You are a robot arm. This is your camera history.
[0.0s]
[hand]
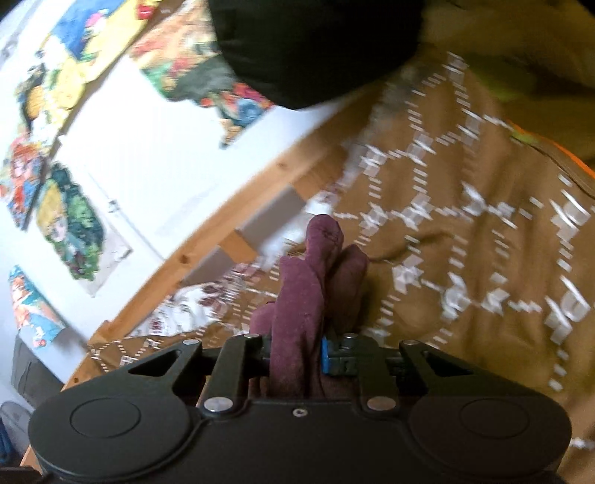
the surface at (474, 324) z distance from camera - 16.7 centimeters
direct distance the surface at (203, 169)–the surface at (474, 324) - 56.8 centimeters
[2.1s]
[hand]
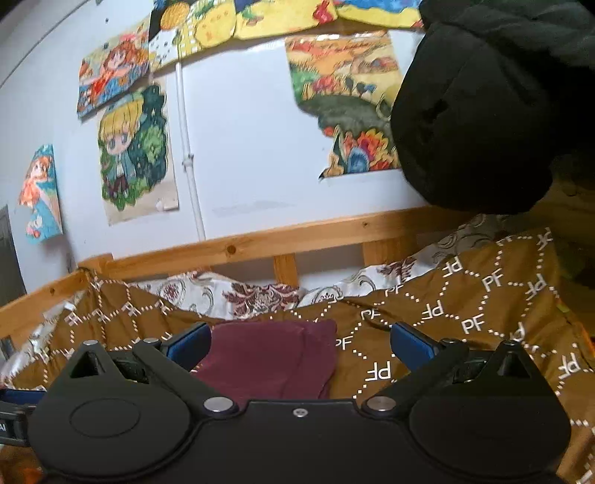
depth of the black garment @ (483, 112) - 23.7 centimeters
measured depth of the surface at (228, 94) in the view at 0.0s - 49.5 centimeters
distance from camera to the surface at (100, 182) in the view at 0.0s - 54.9 centimeters
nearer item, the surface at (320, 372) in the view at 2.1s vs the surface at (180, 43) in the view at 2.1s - the surface at (320, 372) in the view at 2.1s
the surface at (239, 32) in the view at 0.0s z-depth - 20.8 centimeters
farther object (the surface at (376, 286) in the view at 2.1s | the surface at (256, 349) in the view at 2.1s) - the surface at (376, 286) in the view at 2.1s
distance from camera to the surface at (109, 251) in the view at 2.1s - 68.7 centimeters
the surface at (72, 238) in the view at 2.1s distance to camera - 69.2 centimeters
